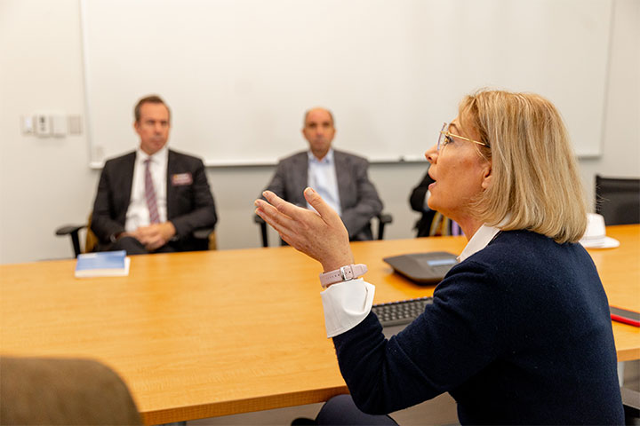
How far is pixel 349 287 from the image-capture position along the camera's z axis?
109 centimetres

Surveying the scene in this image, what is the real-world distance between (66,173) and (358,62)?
2.23 metres

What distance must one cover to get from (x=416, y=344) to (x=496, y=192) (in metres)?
0.35

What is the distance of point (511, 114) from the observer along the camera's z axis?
3.65ft

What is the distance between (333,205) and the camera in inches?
151

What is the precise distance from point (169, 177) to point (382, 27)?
1.96 meters

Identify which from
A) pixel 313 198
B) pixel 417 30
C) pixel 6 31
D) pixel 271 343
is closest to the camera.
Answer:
pixel 313 198

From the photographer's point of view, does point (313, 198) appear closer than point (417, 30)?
Yes

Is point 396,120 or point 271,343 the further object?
point 396,120

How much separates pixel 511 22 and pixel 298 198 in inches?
90.6

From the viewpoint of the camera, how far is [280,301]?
1.75m

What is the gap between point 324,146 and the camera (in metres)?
3.70

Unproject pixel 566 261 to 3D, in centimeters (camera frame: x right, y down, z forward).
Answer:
(47, 9, 105)

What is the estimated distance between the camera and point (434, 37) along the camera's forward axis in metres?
4.27

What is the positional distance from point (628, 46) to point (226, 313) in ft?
15.0

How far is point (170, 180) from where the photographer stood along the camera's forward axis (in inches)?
135

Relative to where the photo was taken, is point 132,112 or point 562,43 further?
point 562,43

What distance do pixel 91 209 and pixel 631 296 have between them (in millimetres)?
3365

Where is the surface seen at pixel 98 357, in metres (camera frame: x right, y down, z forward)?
(-0.55, 0.36, 1.37)

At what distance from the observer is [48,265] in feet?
7.09

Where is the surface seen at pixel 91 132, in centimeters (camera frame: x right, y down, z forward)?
(-156, -55, 378)

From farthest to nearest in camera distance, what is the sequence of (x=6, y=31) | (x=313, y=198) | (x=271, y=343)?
(x=6, y=31)
(x=271, y=343)
(x=313, y=198)

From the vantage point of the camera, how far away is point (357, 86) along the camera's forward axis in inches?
165
